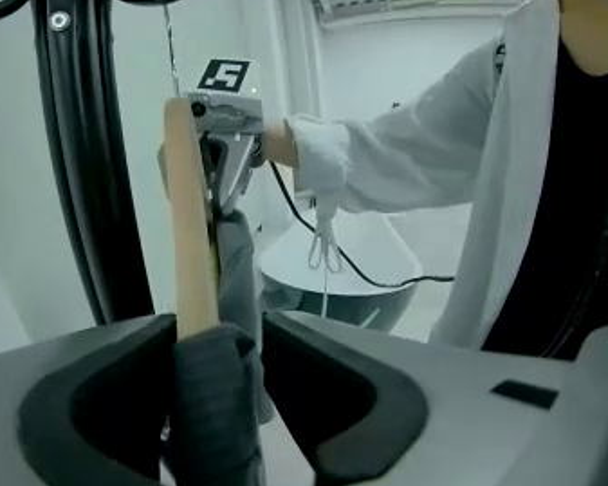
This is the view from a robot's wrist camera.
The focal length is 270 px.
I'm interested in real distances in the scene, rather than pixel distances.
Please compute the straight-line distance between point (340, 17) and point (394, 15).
0.89 m.
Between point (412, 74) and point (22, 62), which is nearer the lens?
Point (22, 62).
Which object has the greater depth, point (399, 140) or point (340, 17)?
Point (340, 17).
